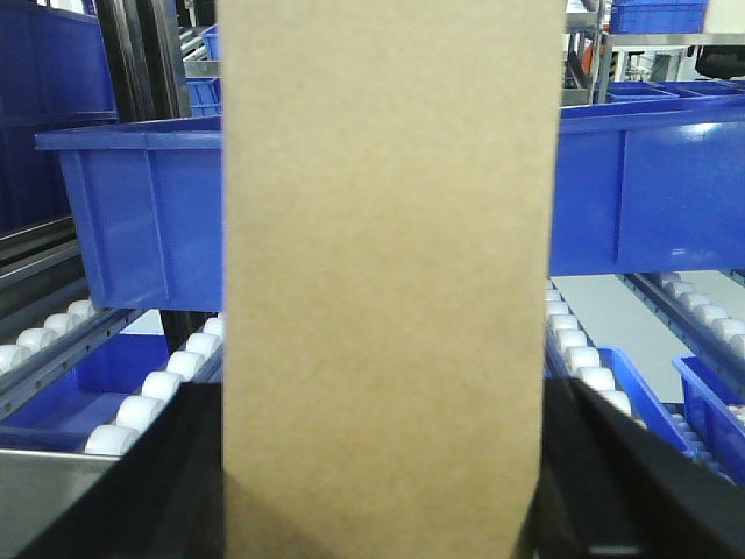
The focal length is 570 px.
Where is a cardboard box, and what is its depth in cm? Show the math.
Position in the image: (380, 233)
Endpoints: (225, 279), (546, 279)
Span in pixels = 546 - 225 = 321 px
Physical span: about 4.6 cm
Depth = focal length * physical span / span in pixels = 570 * 4.6 / 321 = 8.2 cm
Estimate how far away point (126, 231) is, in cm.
54.5
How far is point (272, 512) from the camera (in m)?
0.09
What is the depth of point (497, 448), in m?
0.08
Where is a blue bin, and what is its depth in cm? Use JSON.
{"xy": [140, 211], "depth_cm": 53.7}
